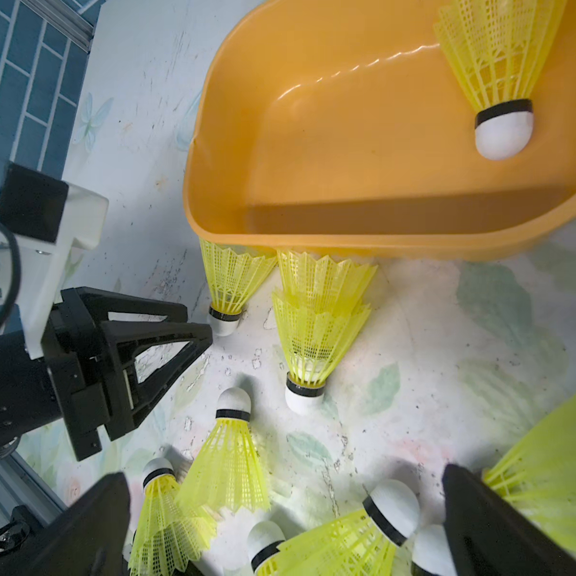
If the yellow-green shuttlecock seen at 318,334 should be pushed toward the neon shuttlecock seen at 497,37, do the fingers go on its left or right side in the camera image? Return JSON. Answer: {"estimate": "left"}
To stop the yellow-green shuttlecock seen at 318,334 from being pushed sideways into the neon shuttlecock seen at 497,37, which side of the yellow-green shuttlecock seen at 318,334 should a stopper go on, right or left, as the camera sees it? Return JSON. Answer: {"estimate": "right"}
